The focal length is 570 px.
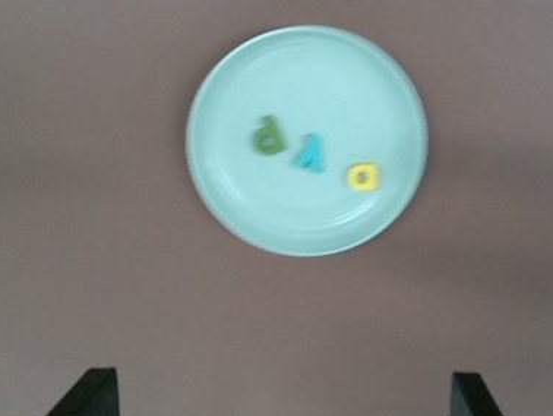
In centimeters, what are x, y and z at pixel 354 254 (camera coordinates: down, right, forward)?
(4.3, 7.4, 52.8)

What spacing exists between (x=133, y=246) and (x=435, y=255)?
0.925 ft

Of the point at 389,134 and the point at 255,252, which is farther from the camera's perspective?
the point at 255,252

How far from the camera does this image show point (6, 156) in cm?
52.5

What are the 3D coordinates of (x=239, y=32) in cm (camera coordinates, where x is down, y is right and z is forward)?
(-14.6, -3.1, 46.8)

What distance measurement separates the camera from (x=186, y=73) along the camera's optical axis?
484 millimetres

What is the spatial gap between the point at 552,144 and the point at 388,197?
152 mm

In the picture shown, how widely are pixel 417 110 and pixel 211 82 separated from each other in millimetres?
169

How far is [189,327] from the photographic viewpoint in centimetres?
57.1

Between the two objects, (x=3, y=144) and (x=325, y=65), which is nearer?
(x=325, y=65)

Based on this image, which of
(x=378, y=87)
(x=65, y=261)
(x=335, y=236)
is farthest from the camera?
(x=65, y=261)

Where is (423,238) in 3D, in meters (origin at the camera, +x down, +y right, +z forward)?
(0.028, 0.136, 0.516)

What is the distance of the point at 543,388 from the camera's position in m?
0.560

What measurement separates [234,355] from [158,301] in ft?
0.304

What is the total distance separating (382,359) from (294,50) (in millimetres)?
312

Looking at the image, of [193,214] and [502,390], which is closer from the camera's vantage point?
[193,214]

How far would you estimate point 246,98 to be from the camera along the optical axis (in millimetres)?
481

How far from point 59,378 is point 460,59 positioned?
0.499 meters

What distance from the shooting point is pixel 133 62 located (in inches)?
19.09

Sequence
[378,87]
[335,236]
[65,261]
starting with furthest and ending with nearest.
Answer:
1. [65,261]
2. [335,236]
3. [378,87]

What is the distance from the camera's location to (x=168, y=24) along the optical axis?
1.546 ft

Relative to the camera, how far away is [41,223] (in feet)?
1.790

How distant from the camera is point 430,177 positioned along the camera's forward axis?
1.626ft
